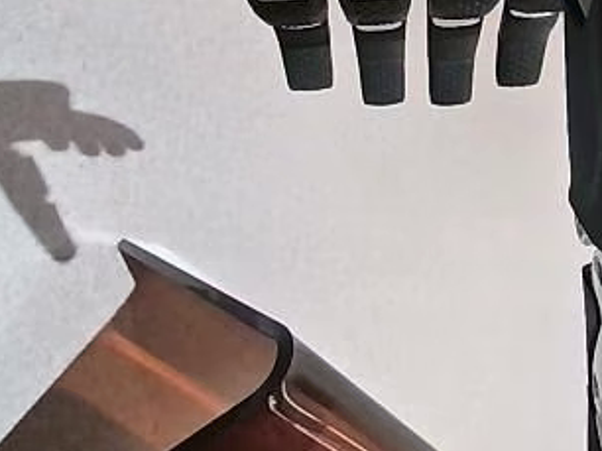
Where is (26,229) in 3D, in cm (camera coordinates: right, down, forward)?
(-18.4, 0.0, 48.0)

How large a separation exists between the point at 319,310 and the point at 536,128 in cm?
37.3

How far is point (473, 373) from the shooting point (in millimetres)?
687

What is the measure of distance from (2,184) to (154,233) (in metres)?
0.107

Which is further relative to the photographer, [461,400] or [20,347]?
[461,400]

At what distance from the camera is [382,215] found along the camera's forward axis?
0.631m

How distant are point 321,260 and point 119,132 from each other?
8.10 inches

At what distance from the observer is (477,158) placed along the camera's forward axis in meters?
0.701

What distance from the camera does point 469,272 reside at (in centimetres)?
68.8

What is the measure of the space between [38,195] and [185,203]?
10.3 cm

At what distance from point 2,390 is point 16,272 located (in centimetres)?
7.7

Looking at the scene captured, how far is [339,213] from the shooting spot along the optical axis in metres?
0.605

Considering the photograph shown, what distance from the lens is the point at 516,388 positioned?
0.723 meters

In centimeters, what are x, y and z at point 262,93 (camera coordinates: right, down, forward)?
(-3.4, -11.7, 56.7)

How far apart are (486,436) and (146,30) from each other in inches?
20.95

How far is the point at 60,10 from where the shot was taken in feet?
1.595

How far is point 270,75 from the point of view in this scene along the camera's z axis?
57.1 centimetres

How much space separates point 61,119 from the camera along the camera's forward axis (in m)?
0.490

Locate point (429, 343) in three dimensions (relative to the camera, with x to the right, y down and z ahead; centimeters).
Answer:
(13.3, 12.1, 65.6)
